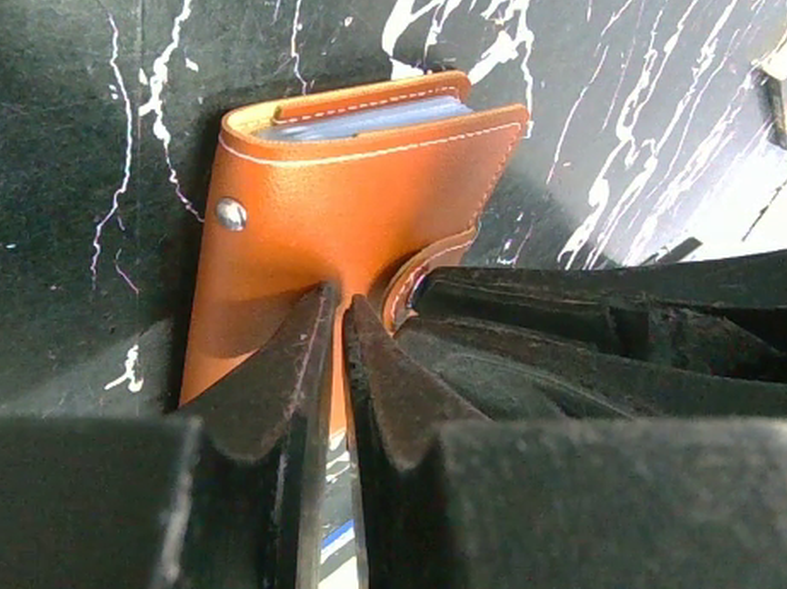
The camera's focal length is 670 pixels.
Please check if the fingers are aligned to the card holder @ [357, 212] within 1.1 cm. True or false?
false
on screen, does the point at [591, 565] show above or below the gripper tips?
below
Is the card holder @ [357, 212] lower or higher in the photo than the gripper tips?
higher
